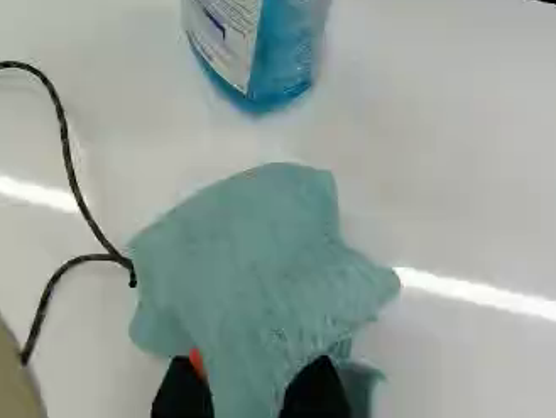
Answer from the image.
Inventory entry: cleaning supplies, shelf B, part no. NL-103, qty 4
[request] Determine whether pixel (22,302) is located at a distance greater than 10cm from the camera. Yes or no?
[reply] yes
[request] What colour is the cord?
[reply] Black or very dark
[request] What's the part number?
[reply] NL-103
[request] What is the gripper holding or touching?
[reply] The gripper's fingers appear to be at the edge of the teal cloth.
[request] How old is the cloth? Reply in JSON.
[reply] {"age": null, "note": "can't tell from the photo"}
